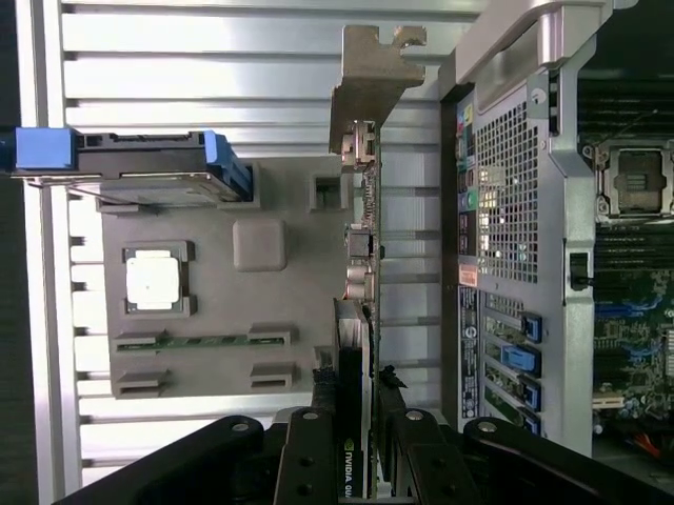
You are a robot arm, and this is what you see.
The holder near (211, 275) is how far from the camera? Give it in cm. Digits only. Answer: 36.4
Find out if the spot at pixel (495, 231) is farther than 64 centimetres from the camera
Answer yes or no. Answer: No
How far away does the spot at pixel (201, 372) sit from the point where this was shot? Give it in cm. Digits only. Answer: 36.5
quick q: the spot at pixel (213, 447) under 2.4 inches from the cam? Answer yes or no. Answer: No
